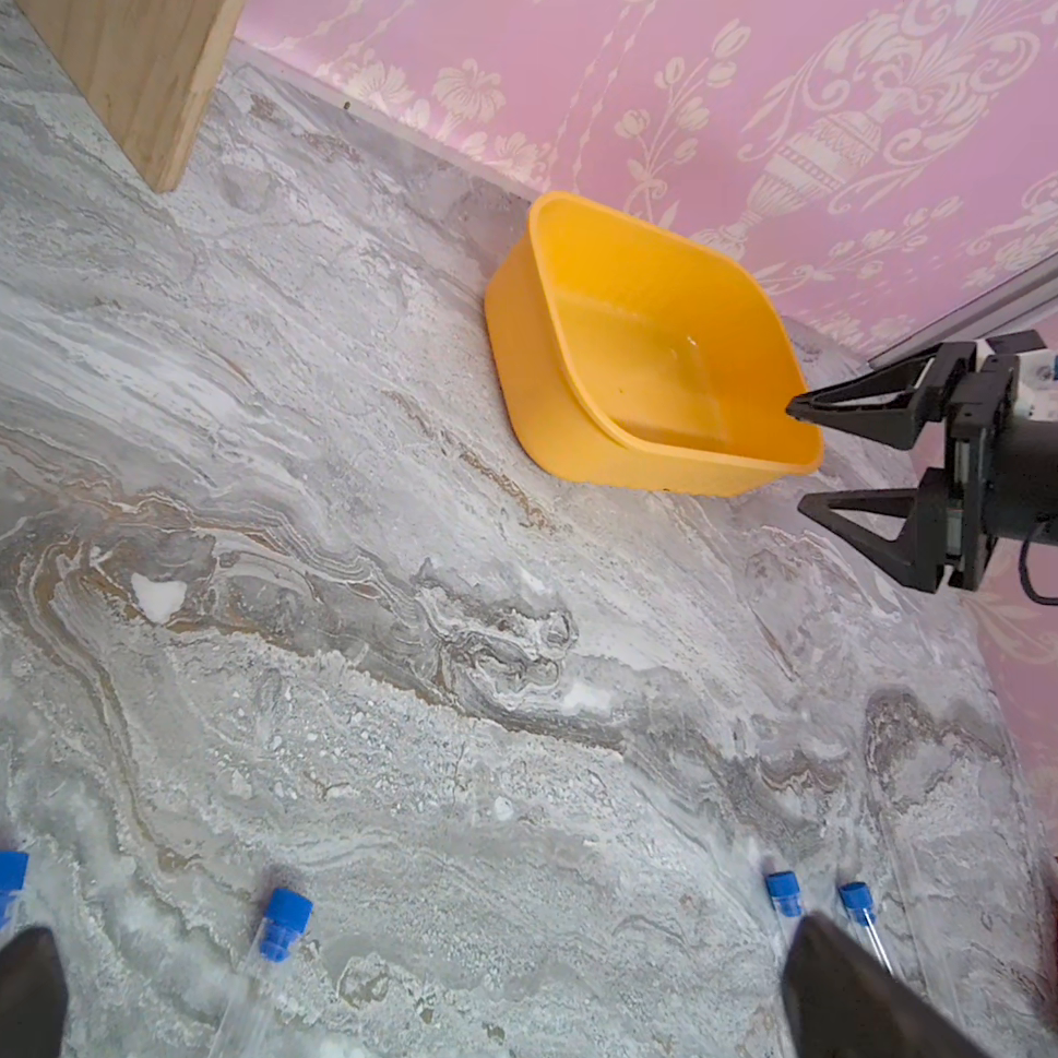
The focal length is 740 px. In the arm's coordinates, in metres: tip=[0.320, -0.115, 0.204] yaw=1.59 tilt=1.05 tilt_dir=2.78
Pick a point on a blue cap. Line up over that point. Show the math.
Blue cap: pixel (782, 884)
Spot straight below the gripper: (108, 947)
Gap right in the picture: about 0.348 m
Gap up in the picture: about 0.025 m
Picture right, in the arm's axes = (cos(yaw), sin(yaw)) = (cos(1.59), sin(1.59)) = (-0.019, 1.000)
Picture up, in the arm's axes = (-sin(yaw), cos(yaw)) = (-1.000, -0.019)
Move = gap right * picture right + gap up * picture up = 0.348 * (-0.019, 1.000) + 0.025 * (-1.000, -0.019) = (-0.032, 0.348) m
New position = tip + move = (0.320, -0.115) + (-0.032, 0.348) = (0.288, 0.233) m
Length of the move = sqrt((-0.032)^2 + 0.348^2) = 0.349 m
Already lined up (within 0.02 m)? 0.349 >= 0.02, so no
